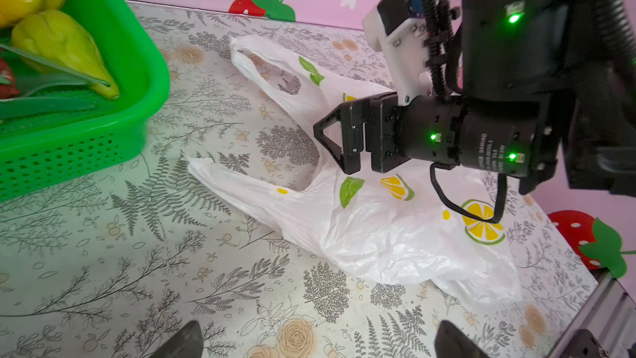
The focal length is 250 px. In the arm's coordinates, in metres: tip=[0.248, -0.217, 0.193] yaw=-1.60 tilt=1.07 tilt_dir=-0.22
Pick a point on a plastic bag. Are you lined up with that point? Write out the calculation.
Plastic bag: pixel (373, 220)
Spot straight below the gripper: (254, 353)
Offset right in the picture ≈ 0.108 m
Offset up in the picture ≈ 0.119 m
Picture right, in the arm's axes = (cos(yaw), sin(yaw)) = (cos(-1.60), sin(-1.60)) = (-0.029, -1.000)
Picture up, in the arm's axes = (-sin(yaw), cos(yaw)) = (1.000, -0.029)
Move = offset right · picture right + offset up · picture up = 0.108 · (-0.029, -1.000) + 0.119 · (1.000, -0.029) = (0.116, -0.111) m
Goal = tip + move = (0.248, -0.217) + (0.116, -0.111) = (0.364, -0.328) m
Distance to move = √(0.116² + (-0.111)²) = 0.161 m
Lined up (within 0.02 m)? 0.161 ≥ 0.02, so no
